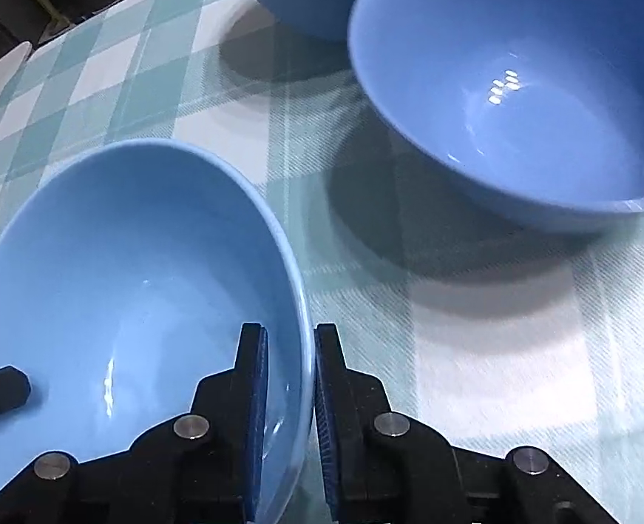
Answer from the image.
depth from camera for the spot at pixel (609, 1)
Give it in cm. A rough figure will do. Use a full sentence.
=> The distance between the lens and the spot at pixel (609, 1) is 17 cm.
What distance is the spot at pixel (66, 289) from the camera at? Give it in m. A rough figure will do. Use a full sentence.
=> The spot at pixel (66, 289) has a depth from the camera of 0.20 m.
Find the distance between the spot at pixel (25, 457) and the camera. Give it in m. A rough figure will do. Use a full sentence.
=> The spot at pixel (25, 457) lies at roughly 0.16 m from the camera.
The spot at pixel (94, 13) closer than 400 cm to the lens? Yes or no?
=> yes
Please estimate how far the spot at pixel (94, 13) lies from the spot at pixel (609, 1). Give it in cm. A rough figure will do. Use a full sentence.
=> The distance separating the spot at pixel (94, 13) and the spot at pixel (609, 1) is roughly 193 cm.
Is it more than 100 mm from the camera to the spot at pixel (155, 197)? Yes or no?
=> yes
